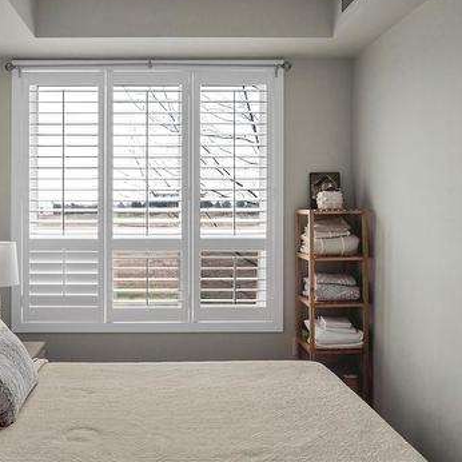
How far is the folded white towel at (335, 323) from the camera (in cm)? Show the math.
Endpoints: (316, 321), (352, 323)
Actual size: about 22.7 cm
Size in the image = sqrt((352 - 316)^2 + (323 - 321)^2) = 36 px
Focal length: about 530 px
Depth = focal length * actual size / size in the image = 530 * 22.7 / 36 = 334.2 cm
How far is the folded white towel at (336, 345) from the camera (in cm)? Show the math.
Endpoints: (314, 345), (362, 345)
Actual size: about 30.0 cm
Size in the image = 362 - 314 = 48 px
Depth = focal length * actual size / size in the image = 530 * 30.0 / 48 = 331.2 cm
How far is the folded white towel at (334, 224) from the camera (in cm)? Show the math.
Endpoints: (314, 222), (349, 225)
Actual size: about 22.9 cm
Size in the image = sqrt((349 - 314)^2 + (225 - 222)^2) = 35 px
Depth = focal length * actual size / size in the image = 530 * 22.9 / 35 = 346.8 cm
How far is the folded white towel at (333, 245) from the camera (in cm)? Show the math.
Endpoints: (300, 245), (359, 244)
Actual size: about 36.5 cm
Size in the image = sqrt((359 - 300)^2 + (245 - 244)^2) = 59 px
Depth = focal length * actual size / size in the image = 530 * 36.5 / 59 = 327.9 cm
